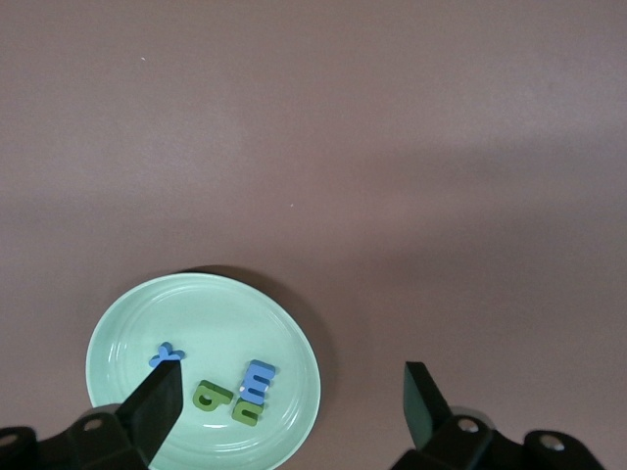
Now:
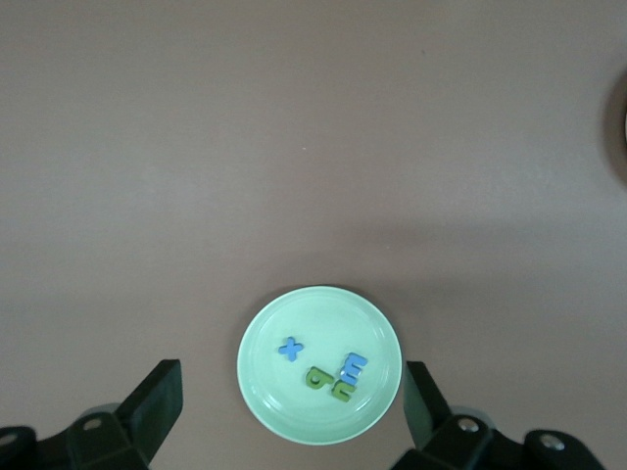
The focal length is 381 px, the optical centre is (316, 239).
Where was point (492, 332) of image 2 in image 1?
[462, 323]
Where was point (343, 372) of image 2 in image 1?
[243, 388]
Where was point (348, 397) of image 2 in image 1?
[255, 418]
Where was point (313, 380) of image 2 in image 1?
[203, 399]
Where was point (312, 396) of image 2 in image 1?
[204, 419]
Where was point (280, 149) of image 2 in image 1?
[109, 65]
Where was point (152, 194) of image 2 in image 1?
out of view
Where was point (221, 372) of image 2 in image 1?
[85, 391]
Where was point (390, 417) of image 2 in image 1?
[320, 441]
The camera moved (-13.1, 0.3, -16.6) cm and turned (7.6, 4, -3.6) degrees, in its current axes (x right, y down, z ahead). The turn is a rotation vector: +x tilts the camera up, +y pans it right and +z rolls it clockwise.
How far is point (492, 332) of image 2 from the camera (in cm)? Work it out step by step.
Match in image 1: (462, 323)
Lens distortion: small
With the camera's turn undone = (462, 323) rotated by (-7.6, -4, 3.6) degrees = (430, 384)
Parallax in x = 430 − 492 = -62 px
Pixels from centre = 430 − 316 = 114 px
Depth = (focal length × move right − pixels from centre × move ahead) ÷ parallax = (381 × (-13.1) − 114 × (-16.6)) ÷ (-62) = (-4991.1 − (-1892.4)) ÷ (-62) = -3098.7 ÷ (-62) = 50.0 cm
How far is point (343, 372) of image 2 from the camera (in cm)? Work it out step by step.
Match in image 1: (243, 388)
Lens distortion: small
With the camera's turn undone = (243, 388) rotated by (-7.6, -4, 3.6) degrees = (198, 447)
Parallax in x = 198 − 343 = -145 px
Pixels from centre = 198 − 316 = -118 px
Depth = (focal length × move right − pixels from centre × move ahead) ÷ parallax = (381 × (-13.1) − (-118) × (-16.6)) ÷ (-145) = (-4991.1 − 1958.8) ÷ (-145) = -6949.9 ÷ (-145) = 47.9 cm
